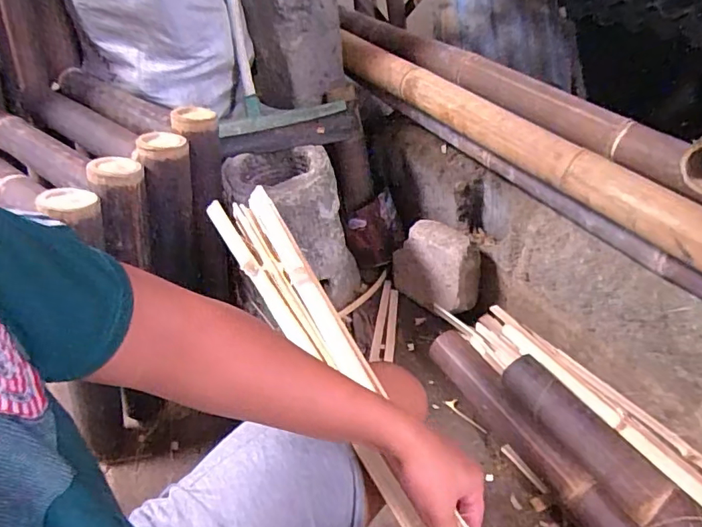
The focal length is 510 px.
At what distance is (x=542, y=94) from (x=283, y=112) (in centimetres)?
50.3

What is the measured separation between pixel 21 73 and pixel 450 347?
3.238 feet

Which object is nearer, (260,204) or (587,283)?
(260,204)

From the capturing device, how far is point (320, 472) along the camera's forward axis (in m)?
0.534

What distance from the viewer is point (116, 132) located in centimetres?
85.9

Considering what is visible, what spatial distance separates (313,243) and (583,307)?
0.496 m

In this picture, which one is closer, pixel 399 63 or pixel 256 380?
pixel 256 380

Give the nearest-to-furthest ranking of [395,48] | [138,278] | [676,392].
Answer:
[138,278] < [676,392] < [395,48]

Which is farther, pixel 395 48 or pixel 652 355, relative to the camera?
pixel 395 48

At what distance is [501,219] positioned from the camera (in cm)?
102.4

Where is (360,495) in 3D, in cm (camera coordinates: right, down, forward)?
(1.0, 25.0, 54.7)

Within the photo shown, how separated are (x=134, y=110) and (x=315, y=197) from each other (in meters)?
0.345

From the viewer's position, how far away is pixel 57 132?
909mm

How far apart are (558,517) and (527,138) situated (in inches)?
23.90

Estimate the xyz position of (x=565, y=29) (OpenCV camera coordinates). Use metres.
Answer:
(0.575, -0.627, 1.351)

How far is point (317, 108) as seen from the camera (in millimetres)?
1044

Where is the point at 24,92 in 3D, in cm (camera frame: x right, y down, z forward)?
(-61.5, -32.2, 95.8)

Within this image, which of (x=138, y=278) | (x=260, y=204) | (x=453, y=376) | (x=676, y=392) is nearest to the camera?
(x=138, y=278)

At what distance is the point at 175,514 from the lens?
49.7 centimetres

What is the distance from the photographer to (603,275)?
0.818 m

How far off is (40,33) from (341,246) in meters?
0.727

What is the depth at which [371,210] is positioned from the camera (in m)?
1.113

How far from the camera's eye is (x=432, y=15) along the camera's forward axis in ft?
4.320
